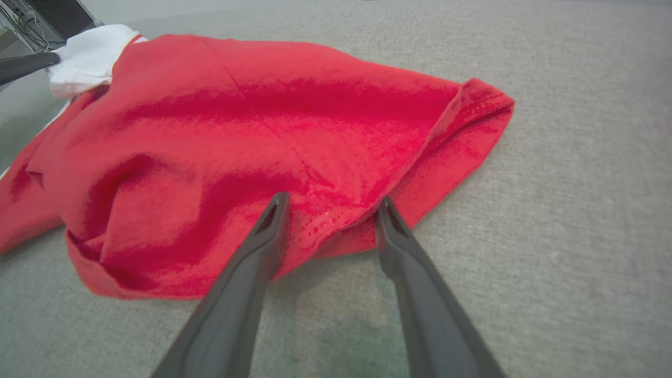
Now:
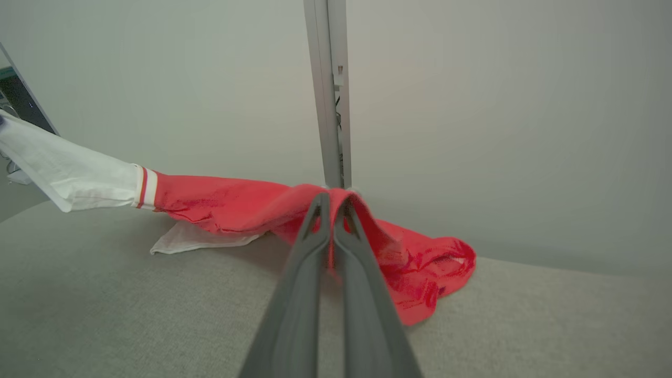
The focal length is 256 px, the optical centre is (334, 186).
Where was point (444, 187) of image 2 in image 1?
out of view
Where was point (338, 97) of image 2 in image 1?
out of view
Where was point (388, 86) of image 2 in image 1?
out of view
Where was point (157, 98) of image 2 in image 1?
out of view
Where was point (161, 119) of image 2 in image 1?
out of view
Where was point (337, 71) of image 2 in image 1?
out of view
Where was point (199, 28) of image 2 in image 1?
out of view
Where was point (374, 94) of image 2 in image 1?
out of view
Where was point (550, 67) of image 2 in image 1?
out of view
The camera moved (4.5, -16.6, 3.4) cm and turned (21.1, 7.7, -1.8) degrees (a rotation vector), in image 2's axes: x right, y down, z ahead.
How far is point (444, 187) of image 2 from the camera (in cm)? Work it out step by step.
Same point in image 1: out of view, so can't triangulate
Depth by eye ≈ 51.8 cm
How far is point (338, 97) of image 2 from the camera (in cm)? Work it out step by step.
Same point in image 1: out of view, so can't triangulate
Depth by eye ≈ 47.5 cm
